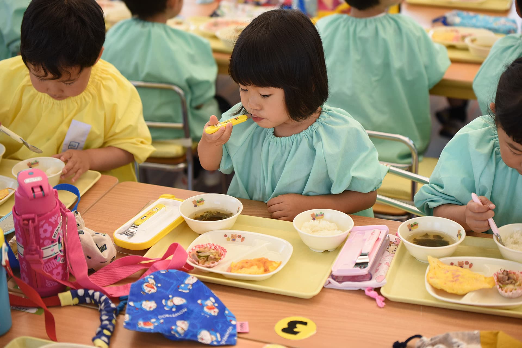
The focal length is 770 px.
How long is the yellow tray seen at <281, 282> in feet?
1.1 ft
Please, the length of the omelette on plate seen at <456, 278> in feet?
0.4 ft
narrower than 0.2 ft, the pink water bottle? Reply YES or NO.
NO
What would the divided white plate seen at <244, 251> measure tip to tip in feet?
0.7 ft
